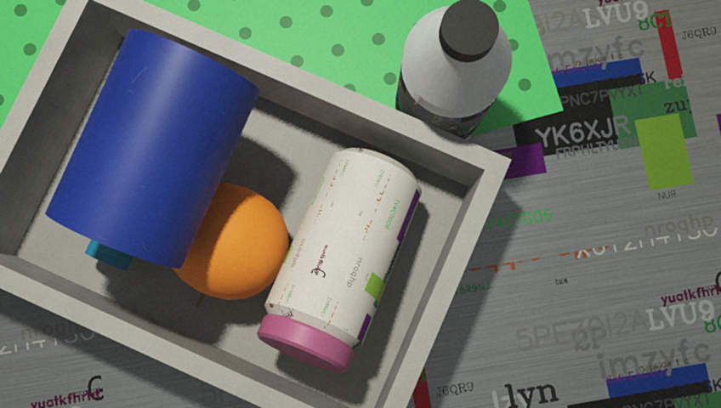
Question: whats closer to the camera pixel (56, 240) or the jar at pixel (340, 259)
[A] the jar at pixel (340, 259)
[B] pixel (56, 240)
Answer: A

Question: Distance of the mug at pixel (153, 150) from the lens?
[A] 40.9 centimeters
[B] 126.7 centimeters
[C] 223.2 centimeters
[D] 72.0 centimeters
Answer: A

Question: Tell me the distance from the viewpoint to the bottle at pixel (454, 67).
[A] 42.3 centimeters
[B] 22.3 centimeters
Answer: A

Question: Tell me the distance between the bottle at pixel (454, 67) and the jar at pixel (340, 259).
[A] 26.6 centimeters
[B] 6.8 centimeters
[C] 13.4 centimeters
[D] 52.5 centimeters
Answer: C

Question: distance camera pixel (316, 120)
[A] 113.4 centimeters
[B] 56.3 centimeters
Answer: B

